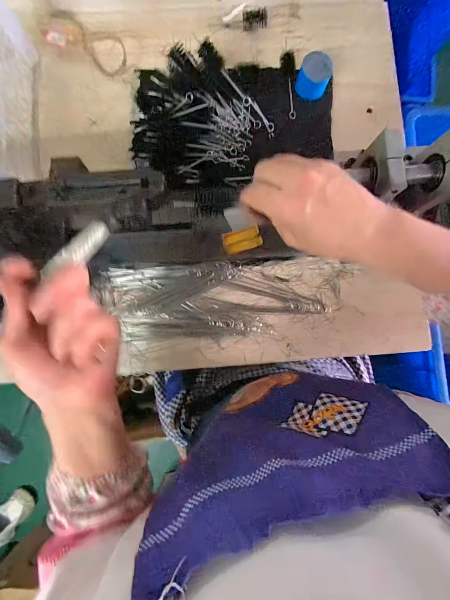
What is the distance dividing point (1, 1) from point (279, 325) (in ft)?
1.963

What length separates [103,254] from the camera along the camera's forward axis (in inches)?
16.24

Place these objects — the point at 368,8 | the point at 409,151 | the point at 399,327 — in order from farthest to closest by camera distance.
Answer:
the point at 368,8
the point at 399,327
the point at 409,151

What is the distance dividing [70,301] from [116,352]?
57 mm

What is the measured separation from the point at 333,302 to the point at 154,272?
0.283m

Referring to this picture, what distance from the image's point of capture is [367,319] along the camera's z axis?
429mm

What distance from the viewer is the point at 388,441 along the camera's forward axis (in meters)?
0.207

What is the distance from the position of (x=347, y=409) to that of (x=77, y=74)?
0.613 metres

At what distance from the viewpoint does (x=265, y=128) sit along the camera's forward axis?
0.433 m

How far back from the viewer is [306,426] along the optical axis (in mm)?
251

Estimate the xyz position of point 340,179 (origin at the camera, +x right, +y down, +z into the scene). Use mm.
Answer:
(93, -96, 219)

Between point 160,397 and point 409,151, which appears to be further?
point 160,397

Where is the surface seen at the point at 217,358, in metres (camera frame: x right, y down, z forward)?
(-0.012, 0.090, 0.422)

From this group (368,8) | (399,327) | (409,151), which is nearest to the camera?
(409,151)

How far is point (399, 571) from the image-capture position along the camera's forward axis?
138 millimetres

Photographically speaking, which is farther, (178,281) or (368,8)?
(368,8)

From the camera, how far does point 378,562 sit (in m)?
0.144

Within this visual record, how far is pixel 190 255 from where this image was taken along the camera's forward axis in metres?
0.415

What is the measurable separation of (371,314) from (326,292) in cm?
7.6

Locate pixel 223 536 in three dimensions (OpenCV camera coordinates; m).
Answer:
(-0.001, 0.154, 0.179)

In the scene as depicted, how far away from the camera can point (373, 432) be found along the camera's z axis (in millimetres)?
220

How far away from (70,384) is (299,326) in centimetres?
31.9

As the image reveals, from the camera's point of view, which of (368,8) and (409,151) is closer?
(409,151)
